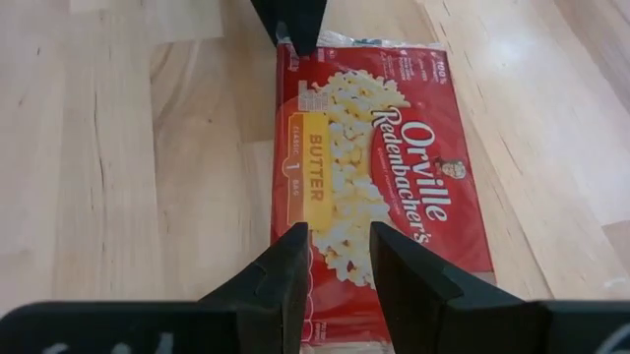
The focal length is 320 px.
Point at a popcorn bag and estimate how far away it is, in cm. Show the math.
Pixel: (372, 163)
Opposite edges: (273, 210), (469, 168)
Size in the image = sqrt((469 - 273)**2 + (210 - 168)**2) = 200 px
Actual size ~ 9.9 cm
Distance from the camera = focal length * actual size / size in the image = 320 * 9.9 / 200 = 15.8 cm
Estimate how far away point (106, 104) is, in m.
0.17
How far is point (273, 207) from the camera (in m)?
0.15
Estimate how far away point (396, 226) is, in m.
0.14
